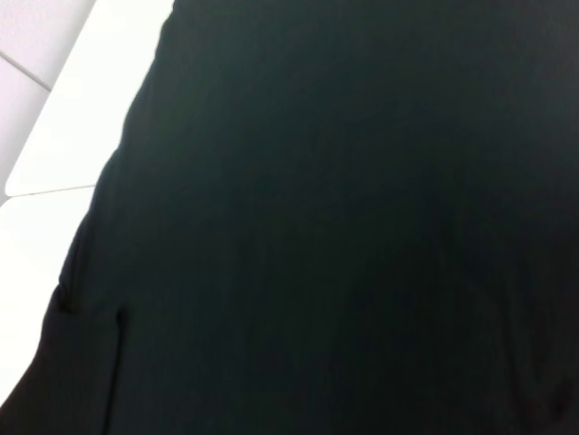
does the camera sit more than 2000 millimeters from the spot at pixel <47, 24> no
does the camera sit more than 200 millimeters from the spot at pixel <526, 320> yes
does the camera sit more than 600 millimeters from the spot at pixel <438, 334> no
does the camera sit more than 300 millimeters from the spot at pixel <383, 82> yes
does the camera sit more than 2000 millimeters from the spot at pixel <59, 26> no
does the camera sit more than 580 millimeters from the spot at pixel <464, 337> no
